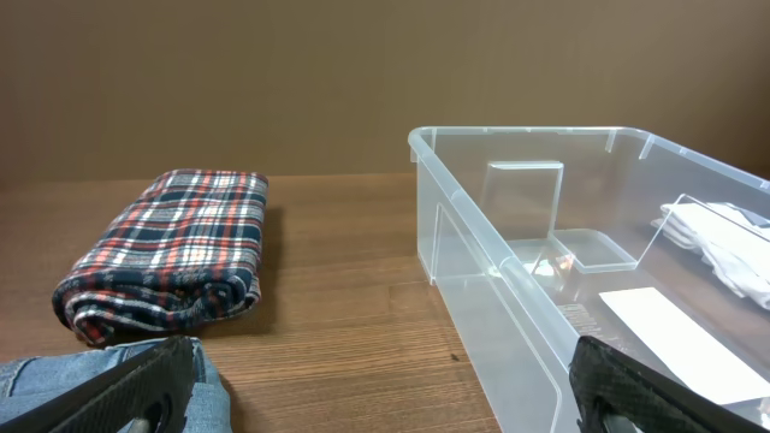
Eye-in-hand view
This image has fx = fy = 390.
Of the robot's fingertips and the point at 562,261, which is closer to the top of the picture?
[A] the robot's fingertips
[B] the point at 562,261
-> B
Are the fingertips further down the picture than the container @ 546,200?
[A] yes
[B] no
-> A
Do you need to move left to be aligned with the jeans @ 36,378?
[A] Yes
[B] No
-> A
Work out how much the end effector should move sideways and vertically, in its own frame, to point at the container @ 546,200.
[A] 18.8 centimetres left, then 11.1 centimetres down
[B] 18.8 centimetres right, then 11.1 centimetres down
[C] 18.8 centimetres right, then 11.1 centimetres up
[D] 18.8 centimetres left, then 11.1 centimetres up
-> B
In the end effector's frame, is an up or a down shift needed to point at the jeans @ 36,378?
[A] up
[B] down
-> B
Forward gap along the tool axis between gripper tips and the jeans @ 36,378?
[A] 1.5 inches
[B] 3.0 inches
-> B
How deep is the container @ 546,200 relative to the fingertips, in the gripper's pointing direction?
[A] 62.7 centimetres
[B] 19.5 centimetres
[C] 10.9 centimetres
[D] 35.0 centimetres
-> D
